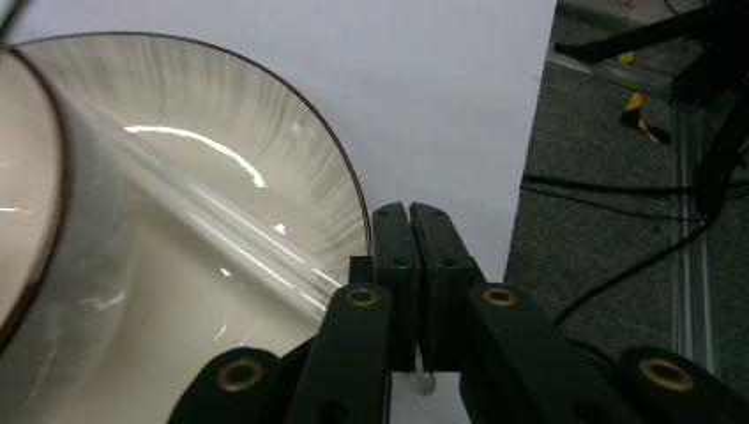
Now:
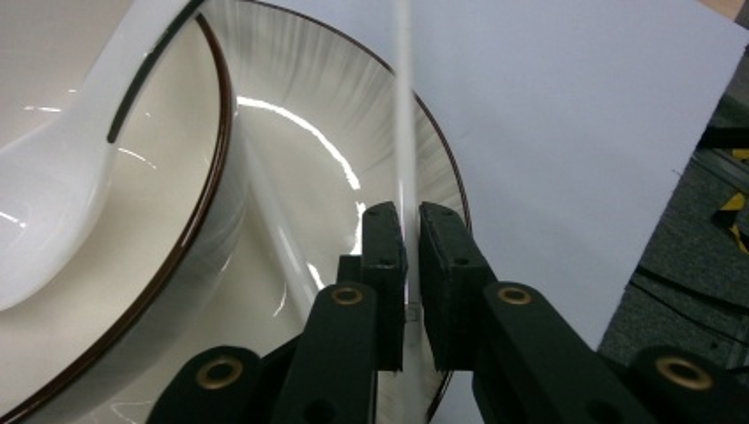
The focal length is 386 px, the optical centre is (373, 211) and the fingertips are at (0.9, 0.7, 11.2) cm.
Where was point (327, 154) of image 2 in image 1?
[218, 153]
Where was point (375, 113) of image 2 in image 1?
[248, 104]
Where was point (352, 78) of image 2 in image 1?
[216, 79]
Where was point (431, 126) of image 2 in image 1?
[297, 98]
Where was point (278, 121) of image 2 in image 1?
[161, 138]
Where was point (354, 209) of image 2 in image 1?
[256, 193]
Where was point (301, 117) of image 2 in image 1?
[182, 129]
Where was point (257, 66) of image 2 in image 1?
[122, 94]
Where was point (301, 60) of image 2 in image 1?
[163, 77]
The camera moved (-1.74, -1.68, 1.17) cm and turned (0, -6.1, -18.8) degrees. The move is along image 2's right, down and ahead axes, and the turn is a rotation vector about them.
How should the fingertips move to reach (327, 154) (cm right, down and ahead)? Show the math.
In image 1: (218, 153)
Lens distortion: small
With the camera's turn undone = (218, 153) rotated by (0, 6.1, 18.8) degrees = (289, 116)
Disparity in x = 289 - 327 = -38 px
Pixels from centre = 289 - 373 = -84 px
Depth = (focal length * move right - pixels from centre * move ahead) / disparity = (386 * (-1.74) - (-84) * 1.17) / (-38) = (-671.64 - (-98.28)) / (-38) = -573.36 / (-38) = 15.1 cm
Right of the camera = (x - centre x) * depth / focal length = (327 - 373) * 15.1 / 386 = -1.8 cm
Down from the camera = (y - centre y) * depth / focal length = (154 - 211) * 15.1 / 386 = -2.2 cm
From the fingertips = (right, down, depth) - fingertips = (-1.8, -2.2, 15.1) - (0.9, 0.7, 11.2) = (-2.7, -2.9, 3.9) cm
Is that point where the fingertips would close? no
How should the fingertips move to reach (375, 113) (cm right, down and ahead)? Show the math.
In image 1: (248, 104)
Lens distortion: small
With the camera's turn undone = (248, 104) rotated by (0, 6.1, 18.8) degrees = (331, 79)
Disparity in x = 331 - 375 = -44 px
Pixels from centre = 331 - 373 = -42 px
Depth = (focal length * move right - pixels from centre * move ahead) / disparity = (386 * (-1.74) - (-42) * 1.17) / (-44) = (-671.64 - (-49.14)) / (-44) = -622.5 / (-44) = 14.1 cm
Right of the camera = (x - centre x) * depth / focal length = (375 - 373) * 14.1 / 386 = 0.1 cm
Down from the camera = (y - centre y) * depth / focal length = (113 - 211) * 14.1 / 386 = -3.6 cm
From the fingertips = (right, down, depth) - fingertips = (0.1, -3.6, 14.1) - (0.9, 0.7, 11.2) = (-0.8, -4.3, 2.9) cm
Is that point where the fingertips would close? no
